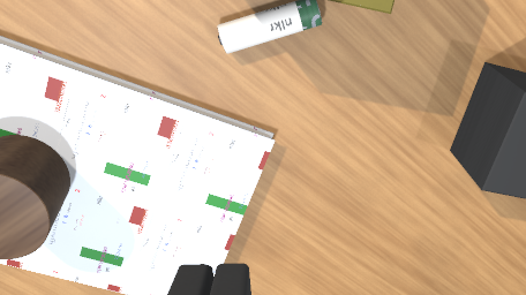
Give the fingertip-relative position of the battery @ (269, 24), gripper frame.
To get to the battery @ (269, 24): 0.003 m right, 0.012 m up and 0.194 m forward.

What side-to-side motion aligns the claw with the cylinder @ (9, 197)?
Roughly 0.115 m left for the cylinder @ (9, 197).

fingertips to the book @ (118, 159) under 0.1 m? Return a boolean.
False

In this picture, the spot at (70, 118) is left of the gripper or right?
From what I can see, left.

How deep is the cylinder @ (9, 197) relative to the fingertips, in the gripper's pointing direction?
Roughly 0.138 m ahead of the tips.

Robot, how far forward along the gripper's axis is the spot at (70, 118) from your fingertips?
0.186 m in the pointing direction.

